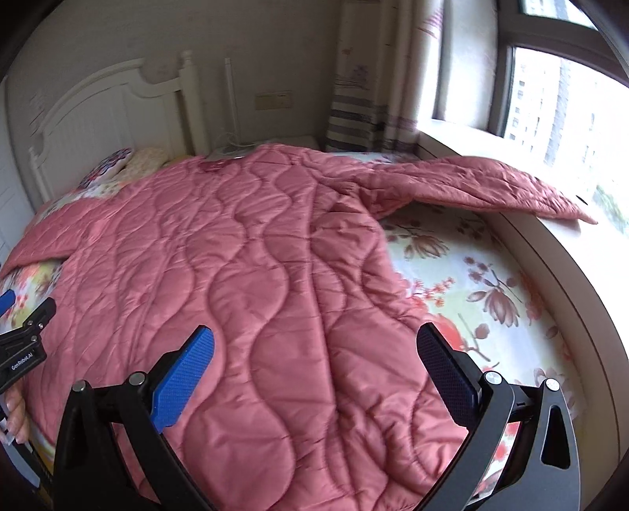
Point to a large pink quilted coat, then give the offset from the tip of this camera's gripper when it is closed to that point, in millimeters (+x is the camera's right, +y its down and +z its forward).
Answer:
(236, 252), offset (-87, -46, 124)

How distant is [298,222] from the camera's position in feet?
0.928

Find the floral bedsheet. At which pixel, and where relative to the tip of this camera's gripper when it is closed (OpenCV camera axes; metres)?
[491,283], offset (0.213, -0.008, 0.110)

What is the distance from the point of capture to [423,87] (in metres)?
0.395

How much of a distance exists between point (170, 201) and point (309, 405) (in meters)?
0.385

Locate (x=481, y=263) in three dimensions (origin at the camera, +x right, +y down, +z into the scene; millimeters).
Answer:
(215, 4, 263)

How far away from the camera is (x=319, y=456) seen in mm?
116

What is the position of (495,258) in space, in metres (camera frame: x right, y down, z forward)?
(0.248, -0.003, 0.268)

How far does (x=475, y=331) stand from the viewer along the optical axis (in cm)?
19.7

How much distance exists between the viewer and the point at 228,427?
127mm

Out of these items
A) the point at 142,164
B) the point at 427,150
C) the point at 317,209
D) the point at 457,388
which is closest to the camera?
the point at 457,388

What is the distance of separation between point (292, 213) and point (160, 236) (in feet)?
0.612

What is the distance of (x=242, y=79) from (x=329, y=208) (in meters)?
1.032

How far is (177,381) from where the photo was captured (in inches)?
2.73

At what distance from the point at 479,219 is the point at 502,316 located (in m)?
0.190

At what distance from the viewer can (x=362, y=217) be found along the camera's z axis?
26.2 cm

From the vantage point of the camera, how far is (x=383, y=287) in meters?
0.214

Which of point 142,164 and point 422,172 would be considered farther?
point 142,164

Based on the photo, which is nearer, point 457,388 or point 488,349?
point 457,388
